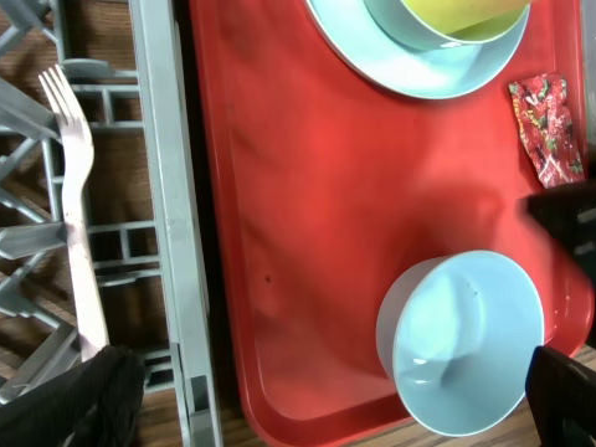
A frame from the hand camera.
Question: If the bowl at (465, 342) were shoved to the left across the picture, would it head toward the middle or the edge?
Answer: The middle.

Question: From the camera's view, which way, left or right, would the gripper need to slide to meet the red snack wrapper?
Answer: Right.

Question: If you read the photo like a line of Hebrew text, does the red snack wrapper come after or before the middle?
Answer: Before.

